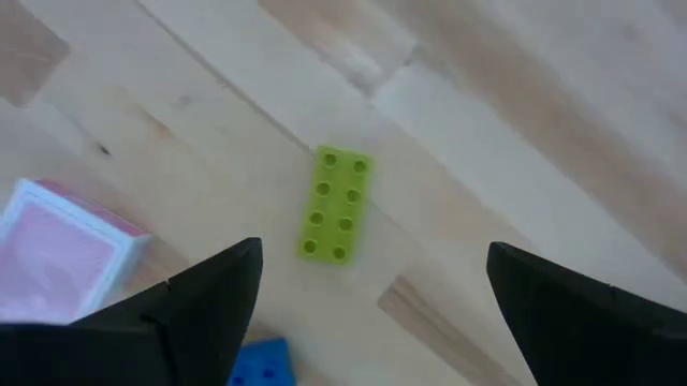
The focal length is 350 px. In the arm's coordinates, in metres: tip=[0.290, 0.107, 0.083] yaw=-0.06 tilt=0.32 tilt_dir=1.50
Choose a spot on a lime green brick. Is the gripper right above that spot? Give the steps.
Lime green brick: at (337, 204)
Spot straight below the gripper: (362, 221)
Offset right in the picture ≈ -0.014 m
Offset up in the picture ≈ 0.009 m
Picture right, in the arm's axes = (cos(yaw), sin(yaw)) = (cos(-0.06), sin(-0.06)) = (0.998, -0.060)
Picture up, in the arm's axes = (-sin(yaw), cos(yaw)) = (0.060, 0.998)
Move = offset right × picture right + offset up × picture up = -0.014 × (0.998, -0.060) + 0.009 × (0.060, 0.998) = (-0.013, 0.010) m
Target = tip + move = (0.290, 0.107) + (-0.013, 0.010) = (0.277, 0.117) m
Distance to move = √((-0.013)² + 0.010²) = 0.016 m
Lined up (within 0.02 m)? 0.016 < 0.02, so yes
